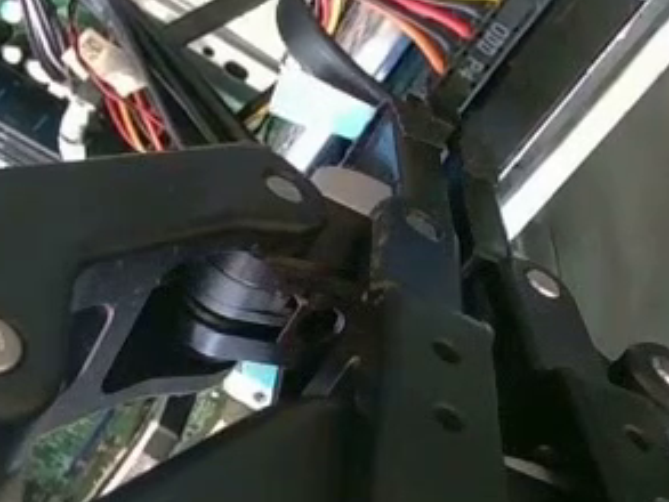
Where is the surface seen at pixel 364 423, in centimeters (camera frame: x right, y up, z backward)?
(0.3, -1.5, -8.1)

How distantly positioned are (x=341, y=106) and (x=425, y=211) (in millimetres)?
39

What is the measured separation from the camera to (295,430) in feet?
0.269

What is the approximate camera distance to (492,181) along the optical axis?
0.506 feet

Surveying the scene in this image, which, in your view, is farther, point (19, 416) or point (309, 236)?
point (309, 236)

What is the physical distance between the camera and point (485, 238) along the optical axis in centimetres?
13.3

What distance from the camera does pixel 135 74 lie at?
0.257 meters

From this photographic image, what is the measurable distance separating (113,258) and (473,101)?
8.8 centimetres

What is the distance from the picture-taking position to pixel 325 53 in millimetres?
156

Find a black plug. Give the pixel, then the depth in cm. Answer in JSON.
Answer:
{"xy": [478, 49], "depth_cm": 14.4}

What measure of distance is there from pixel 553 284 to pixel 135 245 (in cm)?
6.2

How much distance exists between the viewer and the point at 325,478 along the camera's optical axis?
3.07 inches

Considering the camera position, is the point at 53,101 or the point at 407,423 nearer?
the point at 407,423

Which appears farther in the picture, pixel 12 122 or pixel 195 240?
pixel 12 122

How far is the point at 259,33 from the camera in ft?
1.026

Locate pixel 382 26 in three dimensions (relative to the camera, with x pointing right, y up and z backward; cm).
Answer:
(0.9, 4.0, -16.0)

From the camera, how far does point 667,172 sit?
251mm

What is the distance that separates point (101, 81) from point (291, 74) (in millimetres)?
112

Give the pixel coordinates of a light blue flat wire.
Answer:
(327, 108)
